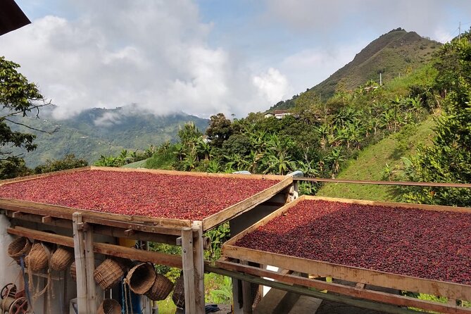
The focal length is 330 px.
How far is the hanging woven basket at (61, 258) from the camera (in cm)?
397.3
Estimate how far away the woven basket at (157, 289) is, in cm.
343.2
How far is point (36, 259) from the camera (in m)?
4.172
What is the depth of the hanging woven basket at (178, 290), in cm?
311.9
